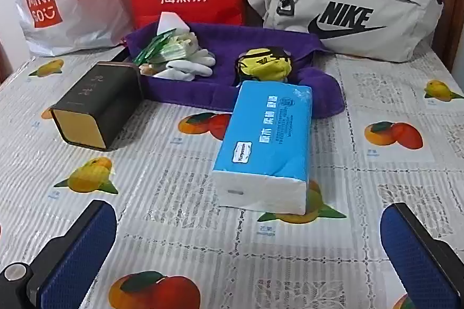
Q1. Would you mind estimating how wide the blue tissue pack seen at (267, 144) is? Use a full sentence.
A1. The blue tissue pack seen at (267, 144) has a width of 8.7cm.

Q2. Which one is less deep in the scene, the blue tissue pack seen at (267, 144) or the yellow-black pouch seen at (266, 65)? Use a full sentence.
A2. Comparing the blue tissue pack seen at (267, 144) with the yellow-black pouch seen at (266, 65), the nearer to the camera is the blue tissue pack.

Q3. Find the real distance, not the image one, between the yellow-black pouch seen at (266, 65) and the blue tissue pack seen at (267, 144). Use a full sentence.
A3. The yellow-black pouch seen at (266, 65) and the blue tissue pack seen at (267, 144) are 16.3cm apart.

